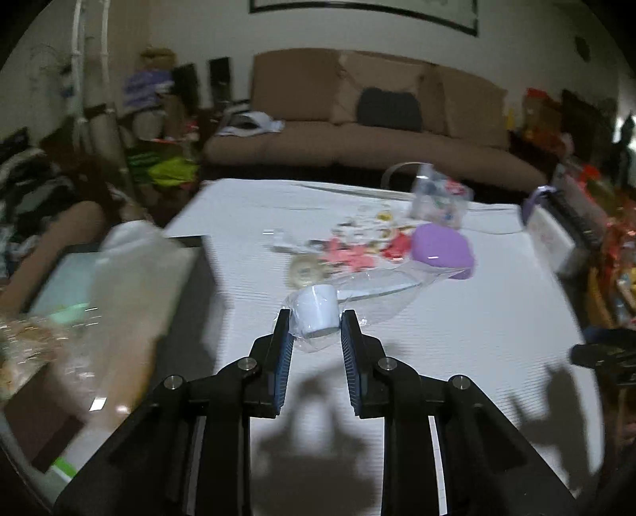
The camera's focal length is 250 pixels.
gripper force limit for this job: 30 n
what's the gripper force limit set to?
30 n

How far back from the lens is the white table at pixel <456, 357>?
24.8 cm.

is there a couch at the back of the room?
yes, there is

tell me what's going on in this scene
a black two-fingered gripper is reaching over a white table, with a white item in clear plastic right by its tips. a purple object and a pile of small colorful things are also on the table. behind it there's a brown sofa, and the room around it is pretty cluttered.

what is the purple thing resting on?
the white table

